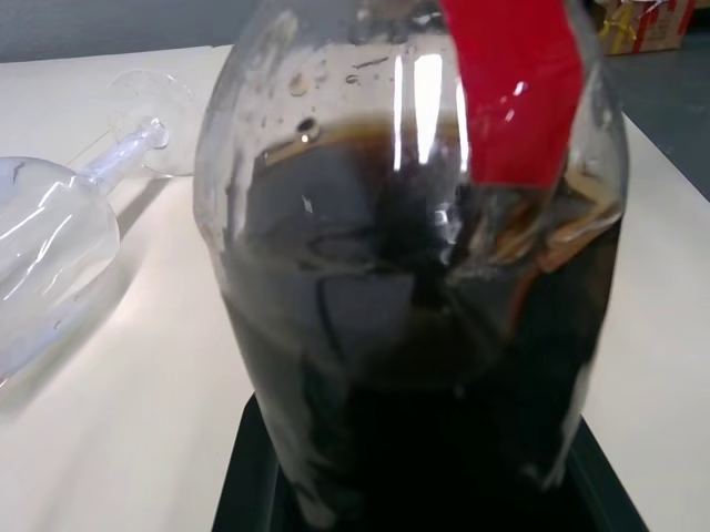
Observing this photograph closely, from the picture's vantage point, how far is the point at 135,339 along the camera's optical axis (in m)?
0.192

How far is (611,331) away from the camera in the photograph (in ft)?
0.569

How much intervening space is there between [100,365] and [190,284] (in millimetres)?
54

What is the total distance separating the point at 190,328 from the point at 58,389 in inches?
2.18

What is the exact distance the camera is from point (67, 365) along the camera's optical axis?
0.184 m

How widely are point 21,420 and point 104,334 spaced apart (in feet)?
0.146

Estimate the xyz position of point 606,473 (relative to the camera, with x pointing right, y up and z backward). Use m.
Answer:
(0.040, -0.032, -0.068)

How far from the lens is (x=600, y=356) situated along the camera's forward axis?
16.6 cm

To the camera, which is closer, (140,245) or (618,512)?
(618,512)

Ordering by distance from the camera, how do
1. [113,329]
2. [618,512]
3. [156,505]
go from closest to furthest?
[618,512]
[156,505]
[113,329]

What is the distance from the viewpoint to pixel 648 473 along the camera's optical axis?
0.136 meters

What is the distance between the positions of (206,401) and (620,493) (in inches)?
5.52

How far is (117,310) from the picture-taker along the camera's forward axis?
8.16 inches

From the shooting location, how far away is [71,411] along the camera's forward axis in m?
0.166

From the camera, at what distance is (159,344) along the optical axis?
0.189 m

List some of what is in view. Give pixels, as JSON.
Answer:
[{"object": "dark drink", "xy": [422, 378]}]

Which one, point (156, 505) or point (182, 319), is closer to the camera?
point (156, 505)

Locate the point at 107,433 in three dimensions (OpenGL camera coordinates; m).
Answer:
(-0.091, -0.061, -0.158)
